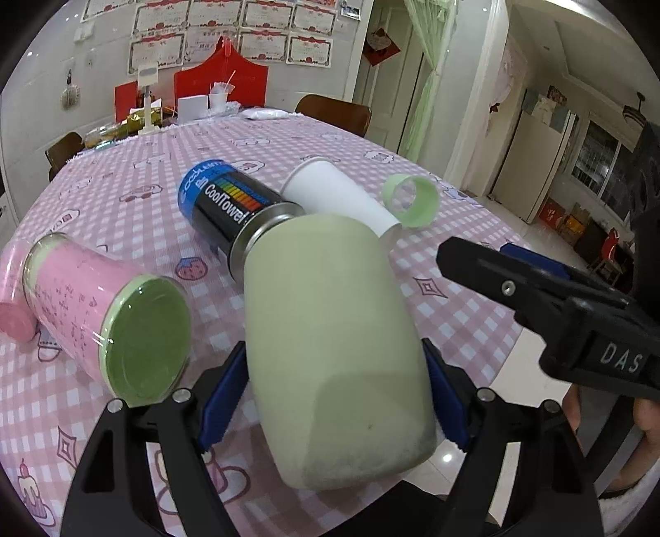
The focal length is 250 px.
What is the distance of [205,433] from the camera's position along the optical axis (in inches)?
2.40

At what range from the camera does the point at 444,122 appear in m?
1.767

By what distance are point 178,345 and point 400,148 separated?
2.445 metres

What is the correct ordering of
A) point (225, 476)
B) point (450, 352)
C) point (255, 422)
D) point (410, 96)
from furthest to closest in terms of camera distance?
point (410, 96) → point (450, 352) → point (255, 422) → point (225, 476)

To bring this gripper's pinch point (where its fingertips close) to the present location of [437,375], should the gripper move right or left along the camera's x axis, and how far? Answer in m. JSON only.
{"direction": "right", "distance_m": 0.042}

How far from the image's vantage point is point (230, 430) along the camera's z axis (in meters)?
0.106

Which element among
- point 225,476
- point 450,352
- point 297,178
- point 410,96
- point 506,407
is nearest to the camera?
point 506,407

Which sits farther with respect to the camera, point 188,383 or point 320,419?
point 188,383

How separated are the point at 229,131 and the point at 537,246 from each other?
3.171 meters

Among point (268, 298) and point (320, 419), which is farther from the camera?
point (268, 298)

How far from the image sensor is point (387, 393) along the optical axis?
76 mm

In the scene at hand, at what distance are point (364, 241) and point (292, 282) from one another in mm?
39

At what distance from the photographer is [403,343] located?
89mm

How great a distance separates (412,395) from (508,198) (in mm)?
3797

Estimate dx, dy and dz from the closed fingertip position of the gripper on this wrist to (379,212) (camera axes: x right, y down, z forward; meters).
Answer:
(0.035, -0.081, 0.051)

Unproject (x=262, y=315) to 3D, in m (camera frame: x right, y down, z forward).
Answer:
(-0.027, 0.015, 0.095)

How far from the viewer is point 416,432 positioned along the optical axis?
7.1 cm

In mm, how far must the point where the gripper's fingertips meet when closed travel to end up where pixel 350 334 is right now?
50

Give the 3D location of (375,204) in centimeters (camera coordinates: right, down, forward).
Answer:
(3.4, -5.5, 18.7)

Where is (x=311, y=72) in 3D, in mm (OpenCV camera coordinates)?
(-117, -1158, 1104)

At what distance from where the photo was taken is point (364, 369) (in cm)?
7.8

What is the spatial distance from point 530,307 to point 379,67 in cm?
253.8

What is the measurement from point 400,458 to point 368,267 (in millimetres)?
74

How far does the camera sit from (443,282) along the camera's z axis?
220 millimetres

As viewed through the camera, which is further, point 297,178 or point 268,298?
point 297,178

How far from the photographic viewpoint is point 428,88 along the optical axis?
159.8 centimetres

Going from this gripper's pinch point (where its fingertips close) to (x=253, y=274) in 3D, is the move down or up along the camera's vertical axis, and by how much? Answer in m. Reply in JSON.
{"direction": "up", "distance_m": 0.036}
